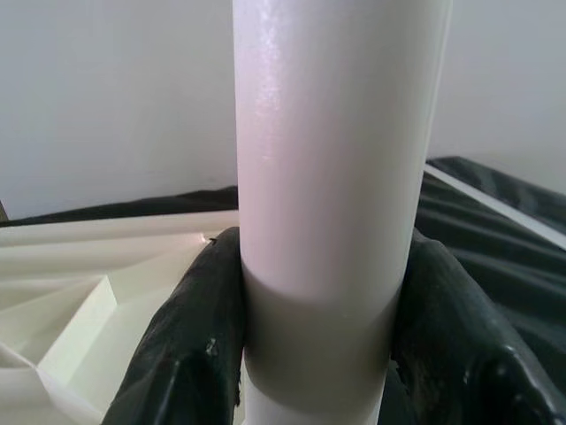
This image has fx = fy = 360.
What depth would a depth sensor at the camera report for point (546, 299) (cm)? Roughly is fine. 28 cm.
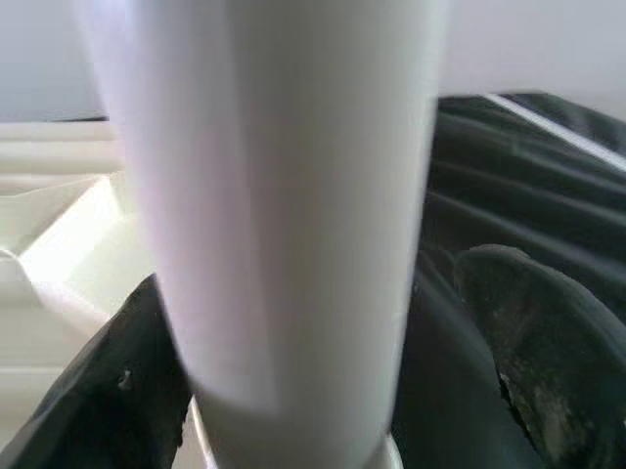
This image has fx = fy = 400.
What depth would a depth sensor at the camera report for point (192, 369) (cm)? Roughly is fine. 7 cm.
